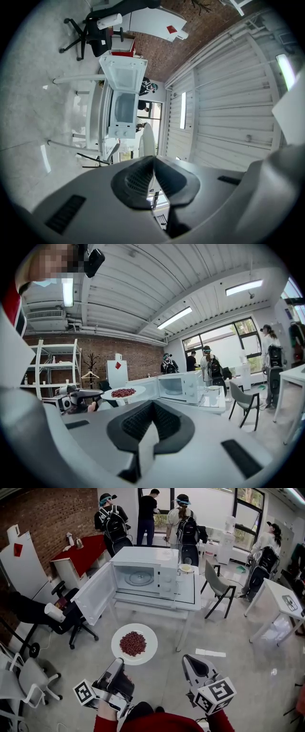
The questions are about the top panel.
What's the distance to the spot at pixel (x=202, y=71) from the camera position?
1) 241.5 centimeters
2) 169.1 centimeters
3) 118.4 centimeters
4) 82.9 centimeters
2
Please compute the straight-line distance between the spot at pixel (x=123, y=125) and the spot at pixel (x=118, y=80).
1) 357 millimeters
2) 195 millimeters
1
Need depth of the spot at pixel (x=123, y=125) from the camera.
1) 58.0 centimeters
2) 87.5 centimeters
1
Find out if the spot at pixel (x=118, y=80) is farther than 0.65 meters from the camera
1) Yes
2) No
2
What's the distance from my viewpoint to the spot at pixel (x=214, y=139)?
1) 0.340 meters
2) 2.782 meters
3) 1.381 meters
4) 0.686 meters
3
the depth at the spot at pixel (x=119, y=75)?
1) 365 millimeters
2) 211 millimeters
1
